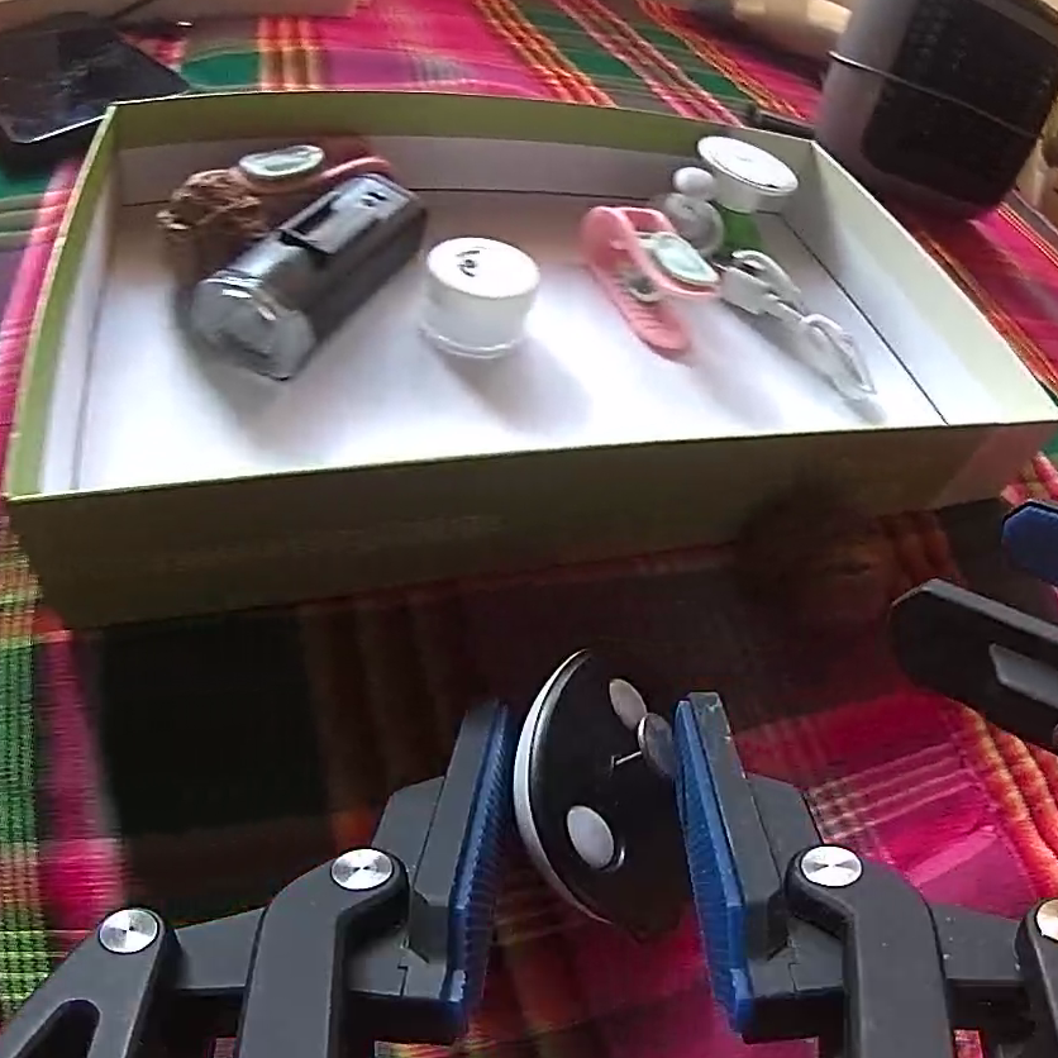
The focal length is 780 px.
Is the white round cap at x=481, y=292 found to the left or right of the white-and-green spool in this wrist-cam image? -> Left
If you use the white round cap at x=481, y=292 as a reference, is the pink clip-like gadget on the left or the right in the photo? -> Right
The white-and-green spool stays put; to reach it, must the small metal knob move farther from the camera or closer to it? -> Farther
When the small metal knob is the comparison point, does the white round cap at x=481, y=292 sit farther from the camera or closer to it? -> Farther
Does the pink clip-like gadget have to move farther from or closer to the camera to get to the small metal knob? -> Closer
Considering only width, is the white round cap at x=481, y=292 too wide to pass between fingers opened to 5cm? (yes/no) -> No
